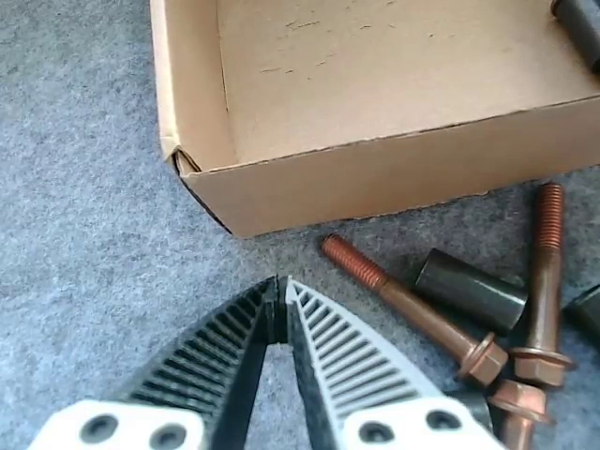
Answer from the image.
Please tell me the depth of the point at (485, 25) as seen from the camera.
18.3 cm.
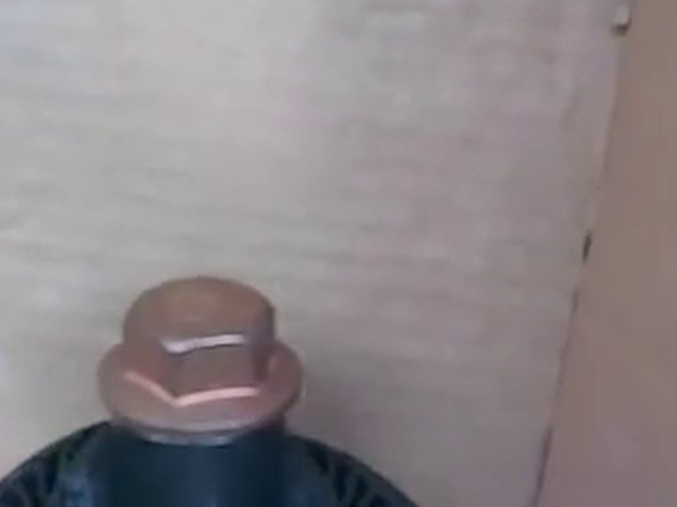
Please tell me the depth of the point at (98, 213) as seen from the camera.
13.0 cm.
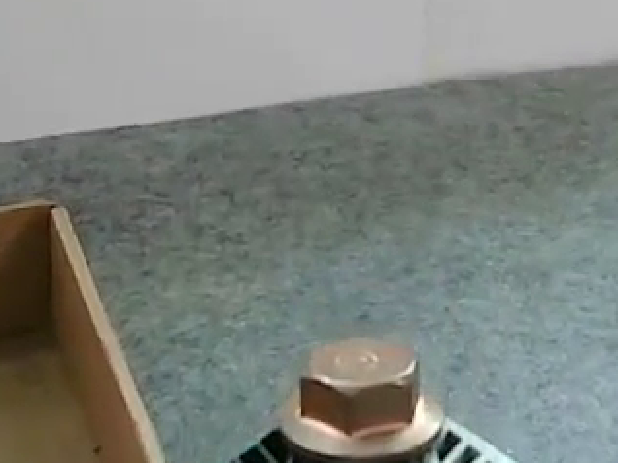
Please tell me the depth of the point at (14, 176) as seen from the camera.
42.3 cm.
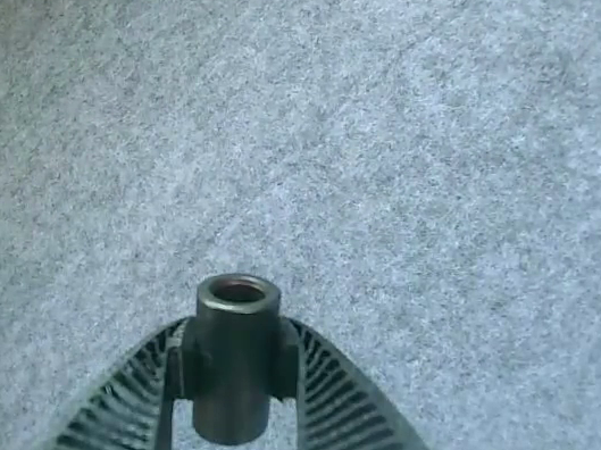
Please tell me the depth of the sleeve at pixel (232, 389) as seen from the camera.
11.7 cm.
